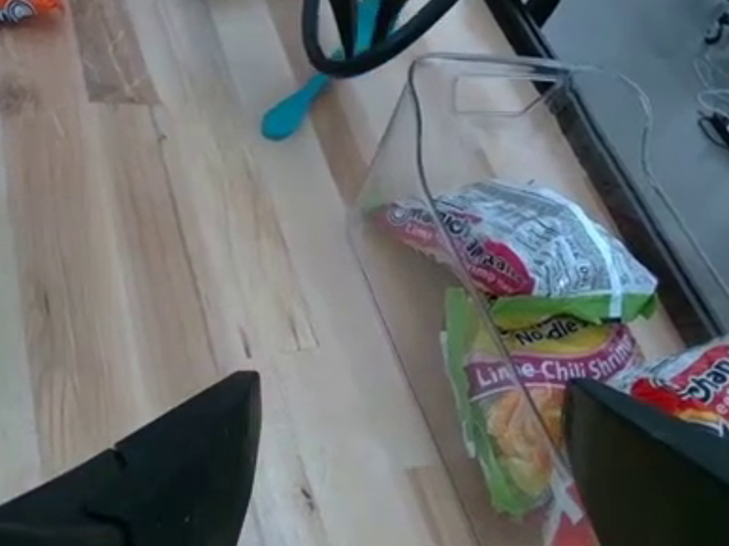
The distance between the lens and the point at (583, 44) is 261.5 cm.
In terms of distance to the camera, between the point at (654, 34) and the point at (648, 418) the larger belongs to the point at (654, 34).
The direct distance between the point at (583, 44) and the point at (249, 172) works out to 262.6 cm.
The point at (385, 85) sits 44.8 cm from the camera.
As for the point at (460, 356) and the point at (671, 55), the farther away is the point at (671, 55).
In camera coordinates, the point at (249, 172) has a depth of 35.4 cm.
